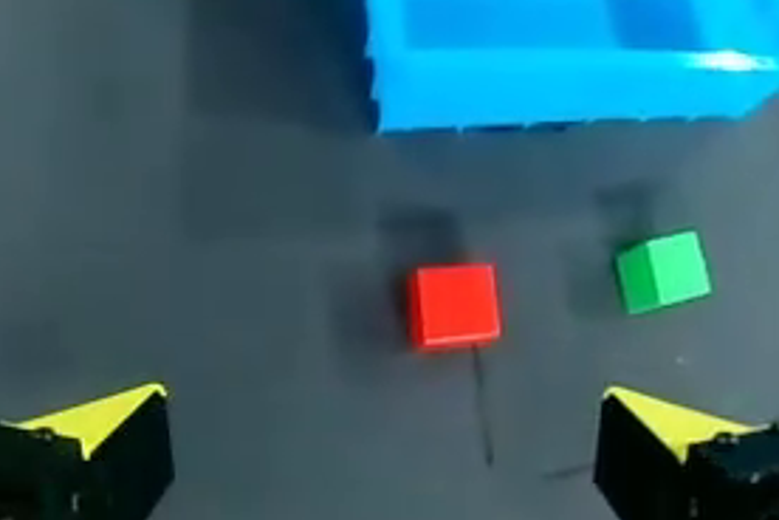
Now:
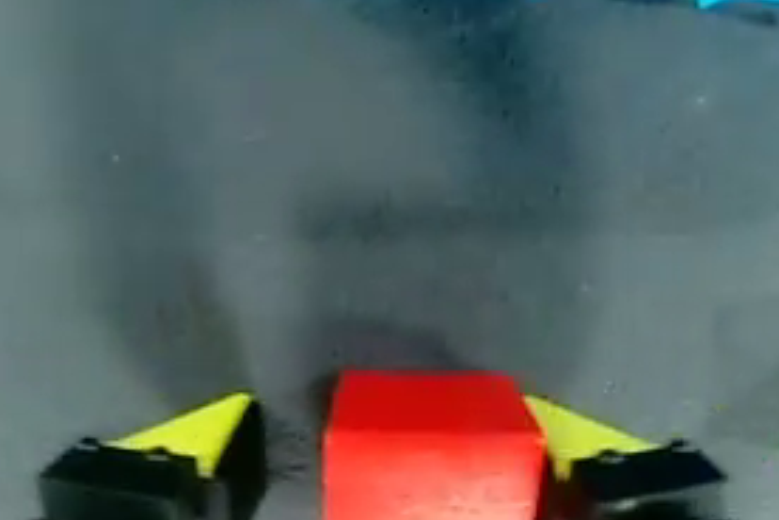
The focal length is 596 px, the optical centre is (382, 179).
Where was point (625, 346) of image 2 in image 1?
[520, 261]
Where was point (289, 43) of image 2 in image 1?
[372, 157]
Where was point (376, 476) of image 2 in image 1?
[438, 280]
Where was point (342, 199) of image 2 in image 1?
[400, 212]
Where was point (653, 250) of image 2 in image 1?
[522, 222]
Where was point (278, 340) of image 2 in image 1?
[381, 270]
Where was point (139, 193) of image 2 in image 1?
[317, 217]
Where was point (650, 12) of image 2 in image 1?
[507, 134]
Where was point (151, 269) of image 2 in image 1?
[324, 247]
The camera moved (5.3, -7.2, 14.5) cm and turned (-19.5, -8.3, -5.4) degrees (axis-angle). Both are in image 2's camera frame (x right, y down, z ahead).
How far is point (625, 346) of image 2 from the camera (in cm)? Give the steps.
Same point in image 1: (520, 261)
Lens distortion: too large to triangulate
Estimated depth: about 9.8 cm
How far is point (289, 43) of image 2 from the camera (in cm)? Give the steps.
Same point in image 1: (372, 157)
Lens distortion: small
Without the rotation = (372, 157) rotated by (19.5, 8.3, 5.4) degrees = (475, -55)
Shift in x = 475 - 289 = 186 px
Pixels from centre = 475 - 382 = 93 px
Depth = (focal length * move right - pixels from centre * move ahead) / shift = (596 * 5.3 - 93 * 14.5) / 186 = (3158.8 - 1348.5) / 186 = 1810.3 / 186 = 9.7 cm
